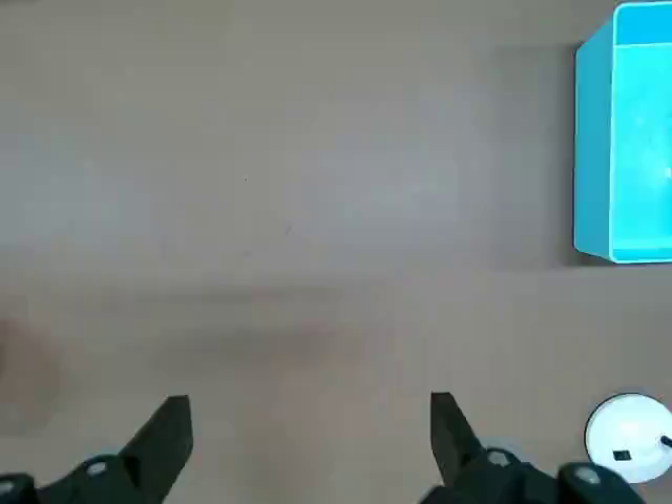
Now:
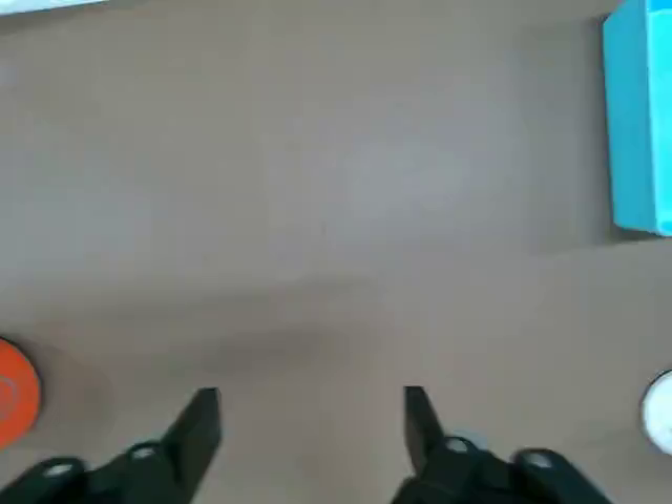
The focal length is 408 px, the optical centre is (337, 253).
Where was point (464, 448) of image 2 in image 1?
on the gripper
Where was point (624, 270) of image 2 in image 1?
[580, 294]
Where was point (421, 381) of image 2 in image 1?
[374, 387]
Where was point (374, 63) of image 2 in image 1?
[352, 70]
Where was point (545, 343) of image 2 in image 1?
[498, 360]
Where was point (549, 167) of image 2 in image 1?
[515, 187]
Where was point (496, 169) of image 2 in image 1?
[463, 184]
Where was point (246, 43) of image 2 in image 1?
[227, 39]
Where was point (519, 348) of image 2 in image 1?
[472, 362]
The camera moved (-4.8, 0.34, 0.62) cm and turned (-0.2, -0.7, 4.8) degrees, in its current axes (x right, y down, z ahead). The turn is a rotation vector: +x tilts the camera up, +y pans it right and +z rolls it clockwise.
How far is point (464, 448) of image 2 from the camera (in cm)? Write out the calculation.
Same point in image 1: it moves with the camera, so can't triangulate
Estimated depth ≈ 9.9 cm
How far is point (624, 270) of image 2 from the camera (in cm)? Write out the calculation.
Same point in image 1: (580, 294)
Lens distortion: small
Corrected for the turn = (580, 294) rotated by (0.2, 0.7, -4.8) degrees = (589, 272)
Parallax in x = 589 - 624 = -35 px
Pixels from centre = 589 - 337 = 252 px
Depth = (focal length * move right - pixels from centre * move ahead) / parallax = (408 * (-4.8) - 252 * 0.62) / (-35) = (-1958.4 - 156.24) / (-35) = -2114.64 / (-35) = 60.4 cm
